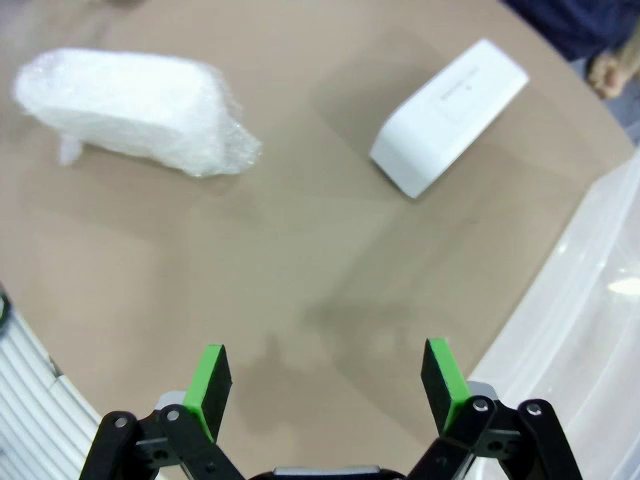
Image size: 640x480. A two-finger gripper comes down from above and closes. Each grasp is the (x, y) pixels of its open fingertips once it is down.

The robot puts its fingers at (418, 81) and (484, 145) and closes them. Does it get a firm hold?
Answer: Yes

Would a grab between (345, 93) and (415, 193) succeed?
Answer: No

